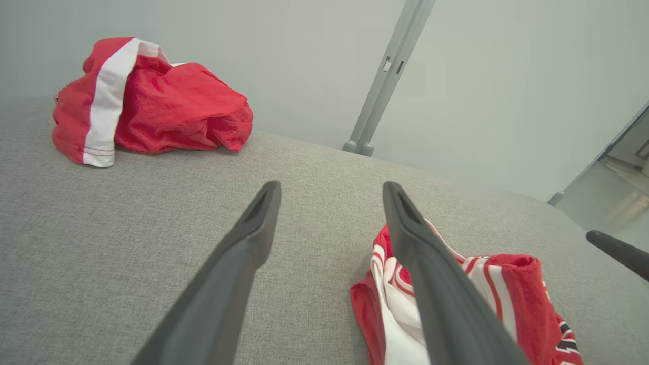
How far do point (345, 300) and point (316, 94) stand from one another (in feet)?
1.96

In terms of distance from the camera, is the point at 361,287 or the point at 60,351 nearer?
the point at 60,351

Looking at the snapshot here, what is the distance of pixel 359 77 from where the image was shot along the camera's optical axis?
27.18 inches

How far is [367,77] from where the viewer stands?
69.3cm

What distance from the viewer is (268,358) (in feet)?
0.56

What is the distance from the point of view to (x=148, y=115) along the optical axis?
0.861 feet

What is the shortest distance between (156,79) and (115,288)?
23.1cm

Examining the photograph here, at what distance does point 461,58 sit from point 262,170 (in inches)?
25.59

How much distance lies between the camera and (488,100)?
0.76m

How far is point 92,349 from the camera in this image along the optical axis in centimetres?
14.5

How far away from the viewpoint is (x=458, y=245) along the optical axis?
0.33 metres

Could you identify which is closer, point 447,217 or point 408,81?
point 447,217

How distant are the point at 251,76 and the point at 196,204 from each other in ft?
1.63

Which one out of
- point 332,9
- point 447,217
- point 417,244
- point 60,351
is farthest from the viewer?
point 332,9

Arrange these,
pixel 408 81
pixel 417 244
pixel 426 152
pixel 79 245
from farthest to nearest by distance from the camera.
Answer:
pixel 426 152 > pixel 408 81 > pixel 79 245 > pixel 417 244

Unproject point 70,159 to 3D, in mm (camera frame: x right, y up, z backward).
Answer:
(-252, 22, -243)

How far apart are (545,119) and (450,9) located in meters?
0.53

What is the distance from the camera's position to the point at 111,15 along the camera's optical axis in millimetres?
503

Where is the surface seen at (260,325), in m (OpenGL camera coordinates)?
(-0.046, -0.102, -0.184)

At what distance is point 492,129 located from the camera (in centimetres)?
82.8

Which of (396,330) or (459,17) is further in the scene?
(459,17)

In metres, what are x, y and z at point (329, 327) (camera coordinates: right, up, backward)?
(0.004, -0.111, -0.198)

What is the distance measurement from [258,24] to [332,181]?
0.45 meters
